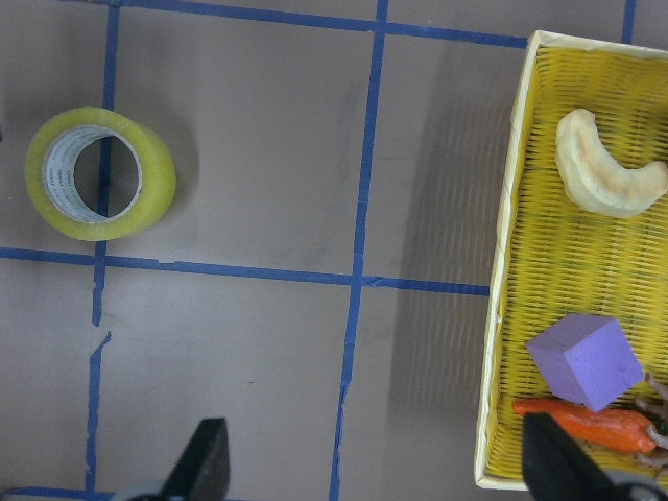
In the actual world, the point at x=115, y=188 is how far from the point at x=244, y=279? Approx. 148 millimeters.
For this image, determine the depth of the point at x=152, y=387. Approx. 473 millimeters.
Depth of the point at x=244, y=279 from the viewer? Approx. 466 millimeters.
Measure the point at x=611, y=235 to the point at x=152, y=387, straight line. Approx. 472 millimeters.
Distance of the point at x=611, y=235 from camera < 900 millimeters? Yes.
